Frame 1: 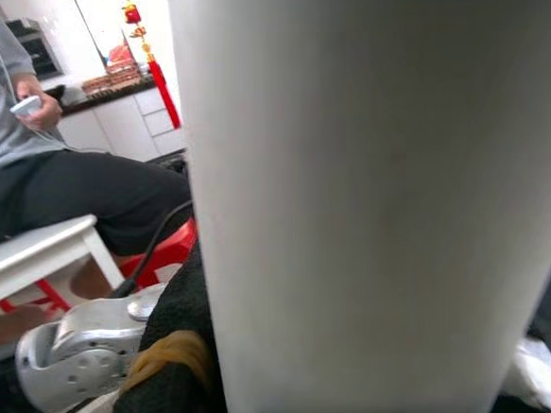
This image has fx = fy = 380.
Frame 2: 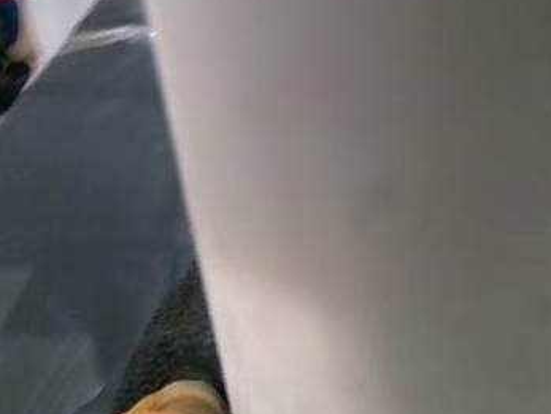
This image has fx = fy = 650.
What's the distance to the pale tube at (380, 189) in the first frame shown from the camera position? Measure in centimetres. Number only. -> 5.1
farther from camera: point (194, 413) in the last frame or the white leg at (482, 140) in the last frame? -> point (194, 413) in the last frame
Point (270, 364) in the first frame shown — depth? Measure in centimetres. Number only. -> 6.5
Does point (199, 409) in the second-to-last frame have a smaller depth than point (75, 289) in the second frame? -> Yes
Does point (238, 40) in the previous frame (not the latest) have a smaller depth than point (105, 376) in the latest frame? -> Yes
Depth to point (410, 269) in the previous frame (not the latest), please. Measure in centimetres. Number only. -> 5.5
